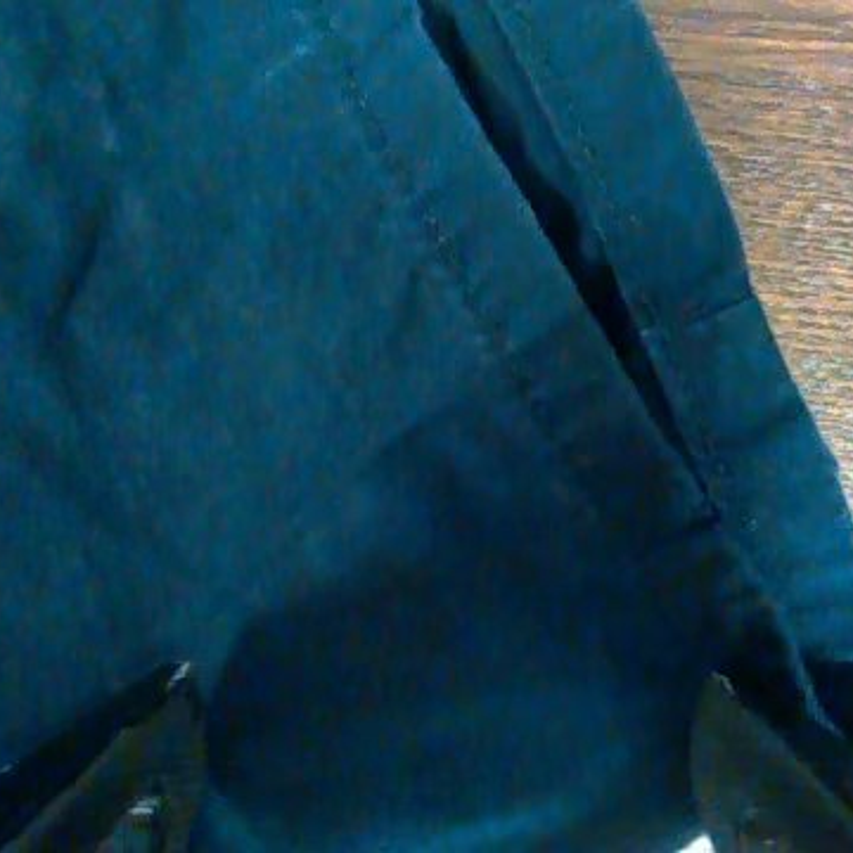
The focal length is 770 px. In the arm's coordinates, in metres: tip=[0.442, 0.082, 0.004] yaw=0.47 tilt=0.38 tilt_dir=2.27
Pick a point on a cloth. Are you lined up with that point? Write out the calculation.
Cloth: pixel (242, 366)
Spot straight below the gripper: (455, 668)
Error right in the picture ≈ -0.031 m
Error up in the picture ≈ 0.041 m
Picture right, in the arm's axes = (cos(yaw), sin(yaw)) = (cos(0.47), sin(0.47)) = (0.892, 0.453)
Picture up, in the arm's axes = (-sin(yaw), cos(yaw)) = (-0.453, 0.892)
Move = error right × picture right + error up × picture up = -0.031 × (0.892, 0.453) + 0.041 × (-0.453, 0.892) = (-0.046, 0.023) m
Target = tip + move = (0.442, 0.082) + (-0.046, 0.023) = (0.396, 0.105) m
Distance to move = √((-0.046)² + 0.023²) = 0.051 m
Lined up (within 0.02 m)? 0.051 ≥ 0.02, so no
